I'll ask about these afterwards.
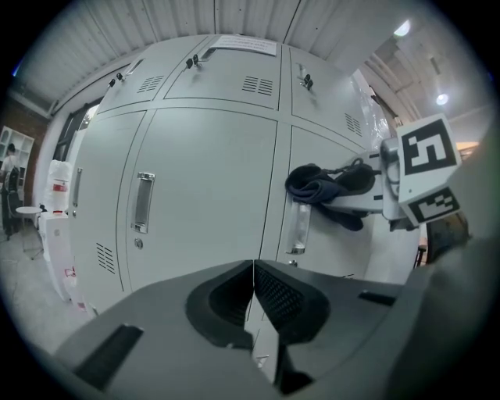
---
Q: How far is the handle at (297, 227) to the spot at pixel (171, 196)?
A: 0.229 m.
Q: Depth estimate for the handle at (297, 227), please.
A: 0.204 m.
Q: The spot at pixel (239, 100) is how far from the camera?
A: 0.201 m.
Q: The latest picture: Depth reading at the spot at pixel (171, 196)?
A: 0.176 m.
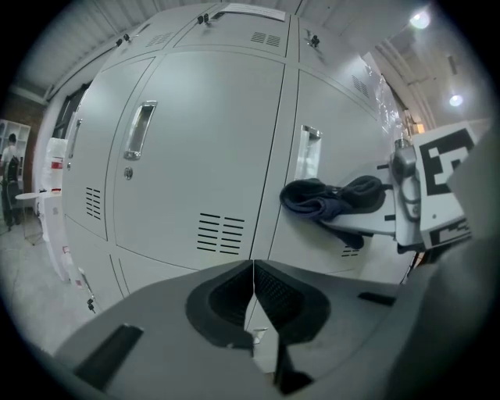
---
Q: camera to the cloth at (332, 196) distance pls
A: 0.128 m.
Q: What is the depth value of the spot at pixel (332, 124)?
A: 0.178 m.
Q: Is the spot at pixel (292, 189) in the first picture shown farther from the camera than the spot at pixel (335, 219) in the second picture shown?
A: Yes.
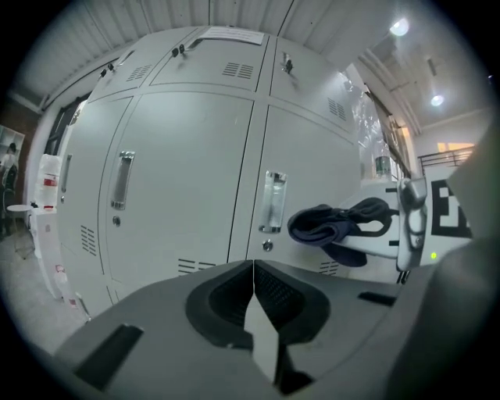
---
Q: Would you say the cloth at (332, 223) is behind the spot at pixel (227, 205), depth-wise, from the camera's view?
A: No.
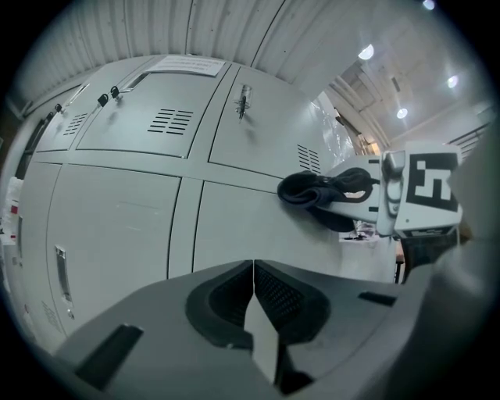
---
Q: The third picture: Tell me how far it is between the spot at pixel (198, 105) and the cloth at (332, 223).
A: 0.294 m.
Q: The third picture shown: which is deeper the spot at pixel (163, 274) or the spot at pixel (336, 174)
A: The spot at pixel (336, 174).
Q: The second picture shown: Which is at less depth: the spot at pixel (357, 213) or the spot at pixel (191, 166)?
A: The spot at pixel (357, 213).
